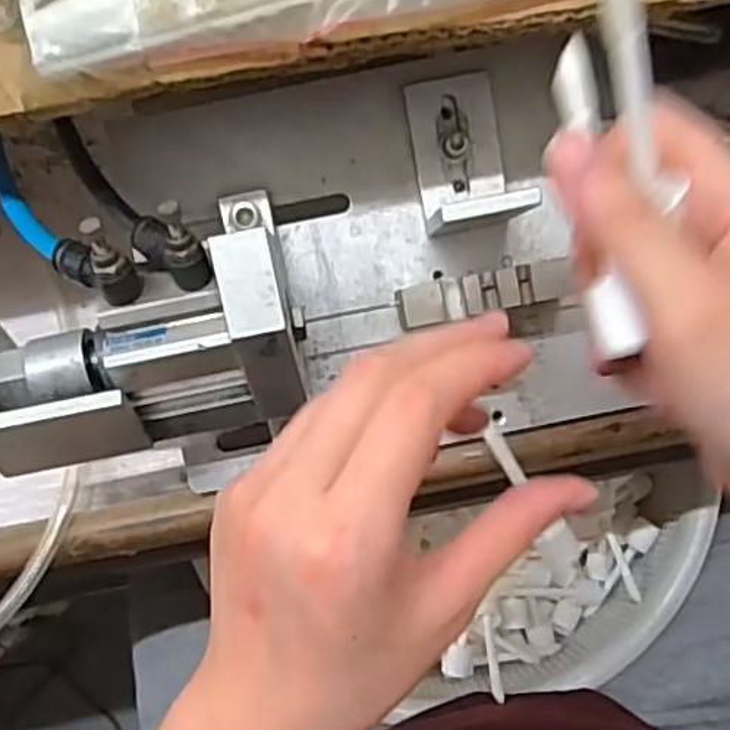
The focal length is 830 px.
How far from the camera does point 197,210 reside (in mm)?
354

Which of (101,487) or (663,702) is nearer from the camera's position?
(101,487)

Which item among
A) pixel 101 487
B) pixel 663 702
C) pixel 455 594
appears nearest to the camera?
pixel 455 594

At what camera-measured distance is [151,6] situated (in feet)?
0.884

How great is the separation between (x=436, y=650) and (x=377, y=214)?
0.198 meters

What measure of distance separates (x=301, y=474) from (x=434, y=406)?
0.124 ft

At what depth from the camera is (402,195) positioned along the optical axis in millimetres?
358

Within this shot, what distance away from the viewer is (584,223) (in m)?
0.222

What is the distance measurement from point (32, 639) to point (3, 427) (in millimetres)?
833

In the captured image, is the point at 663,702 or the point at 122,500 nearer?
the point at 122,500

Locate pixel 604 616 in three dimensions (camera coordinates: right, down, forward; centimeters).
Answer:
(17.0, 18.0, 57.4)

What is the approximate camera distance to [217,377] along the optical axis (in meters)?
0.317

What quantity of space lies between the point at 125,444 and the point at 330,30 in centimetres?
16.5

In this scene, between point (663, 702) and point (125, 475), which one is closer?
point (125, 475)

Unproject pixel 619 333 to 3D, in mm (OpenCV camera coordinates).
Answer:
(70, -8, 230)

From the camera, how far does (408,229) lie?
35.9cm

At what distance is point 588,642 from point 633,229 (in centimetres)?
41.5

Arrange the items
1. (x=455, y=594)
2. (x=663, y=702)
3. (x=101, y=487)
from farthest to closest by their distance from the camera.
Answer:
1. (x=663, y=702)
2. (x=101, y=487)
3. (x=455, y=594)

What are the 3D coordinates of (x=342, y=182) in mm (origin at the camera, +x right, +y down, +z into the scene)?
(-10, -75, 359)

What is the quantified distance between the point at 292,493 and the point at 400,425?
32 millimetres

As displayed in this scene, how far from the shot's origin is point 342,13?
0.262 meters

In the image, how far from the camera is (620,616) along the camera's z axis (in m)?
0.566

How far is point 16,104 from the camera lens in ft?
0.915
